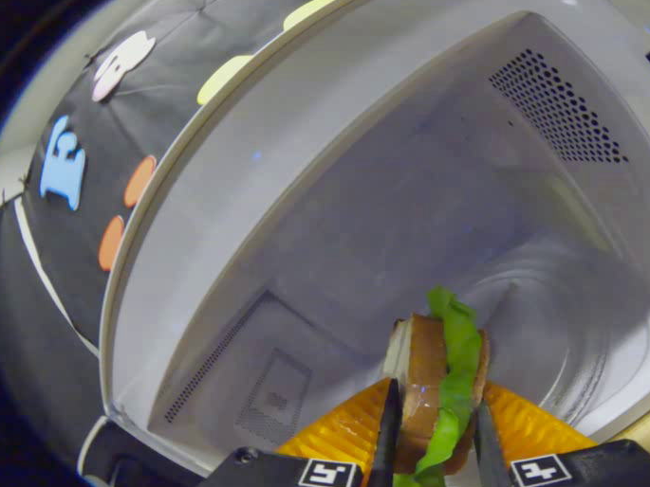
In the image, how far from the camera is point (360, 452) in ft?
0.223

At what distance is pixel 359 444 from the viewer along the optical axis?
0.237 feet

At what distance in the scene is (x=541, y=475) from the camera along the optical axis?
0.035 m

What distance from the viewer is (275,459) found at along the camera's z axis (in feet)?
0.194

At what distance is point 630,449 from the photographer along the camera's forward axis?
2.6 cm

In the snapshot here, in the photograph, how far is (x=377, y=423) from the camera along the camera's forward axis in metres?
0.084

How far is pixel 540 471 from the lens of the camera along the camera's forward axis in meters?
0.037

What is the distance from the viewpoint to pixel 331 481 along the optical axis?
50mm

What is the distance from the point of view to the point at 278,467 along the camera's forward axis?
0.056 metres
